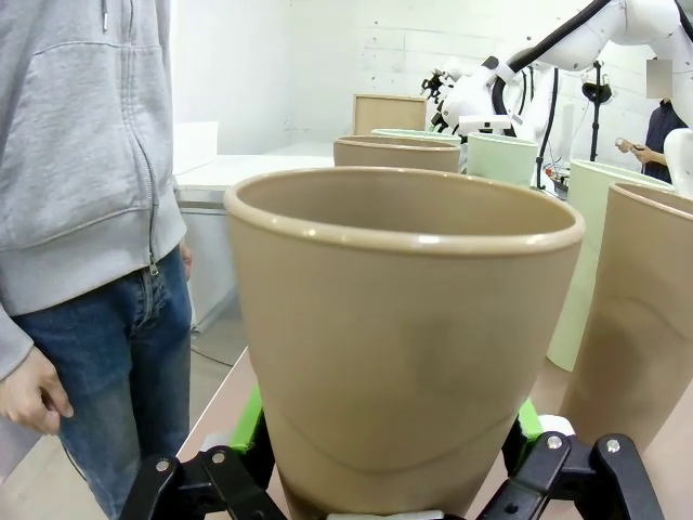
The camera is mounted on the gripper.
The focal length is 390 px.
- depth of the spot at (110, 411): 45.0 cm
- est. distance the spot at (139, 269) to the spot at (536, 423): 47.9 cm
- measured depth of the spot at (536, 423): 9.6 cm
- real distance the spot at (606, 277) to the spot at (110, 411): 57.5 cm
